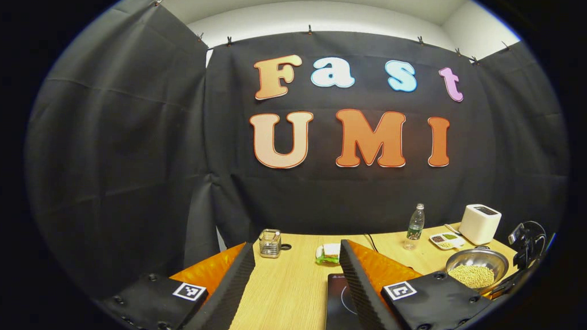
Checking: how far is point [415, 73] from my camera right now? 78 cm
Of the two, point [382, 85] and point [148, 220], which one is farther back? Point [382, 85]
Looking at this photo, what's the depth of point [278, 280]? 47 cm
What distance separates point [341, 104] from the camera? 88 cm
